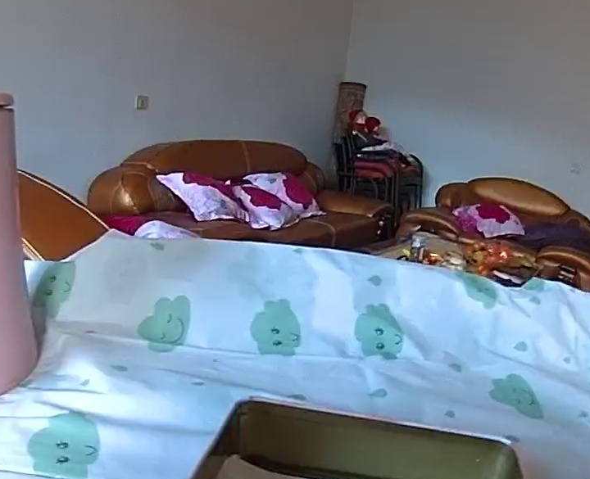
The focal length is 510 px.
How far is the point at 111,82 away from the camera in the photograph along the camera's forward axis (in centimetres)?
269.7

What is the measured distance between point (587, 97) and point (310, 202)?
2713 millimetres

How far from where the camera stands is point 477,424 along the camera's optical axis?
1.069 feet

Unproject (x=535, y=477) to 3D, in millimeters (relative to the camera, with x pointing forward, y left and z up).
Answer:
(267, -157, -143)

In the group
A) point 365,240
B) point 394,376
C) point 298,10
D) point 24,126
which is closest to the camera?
point 394,376

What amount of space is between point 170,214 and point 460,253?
4.777 ft

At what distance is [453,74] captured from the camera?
4.396 m

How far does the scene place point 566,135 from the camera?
155.01 inches

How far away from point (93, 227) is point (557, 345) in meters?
1.134

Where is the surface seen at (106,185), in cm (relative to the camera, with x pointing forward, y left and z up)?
(261.6, 101.3, 33.4)

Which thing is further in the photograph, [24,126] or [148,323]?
[24,126]

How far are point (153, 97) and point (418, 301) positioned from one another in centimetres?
287.2

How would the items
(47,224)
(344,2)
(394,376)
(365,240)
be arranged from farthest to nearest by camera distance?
(344,2) > (365,240) > (47,224) > (394,376)

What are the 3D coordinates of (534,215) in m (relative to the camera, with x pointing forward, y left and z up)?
(3.760, -1.922, 0.282)

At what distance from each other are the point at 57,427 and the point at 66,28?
2686 mm

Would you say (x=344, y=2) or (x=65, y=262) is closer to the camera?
(x=65, y=262)

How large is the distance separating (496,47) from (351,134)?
1629 mm

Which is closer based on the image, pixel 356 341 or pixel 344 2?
pixel 356 341

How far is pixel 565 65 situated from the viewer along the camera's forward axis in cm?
387.4

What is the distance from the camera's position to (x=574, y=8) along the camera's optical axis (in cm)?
375.4

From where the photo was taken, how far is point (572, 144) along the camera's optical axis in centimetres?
391.8

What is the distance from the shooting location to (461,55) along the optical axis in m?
4.339

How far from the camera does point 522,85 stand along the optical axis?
13.430 ft
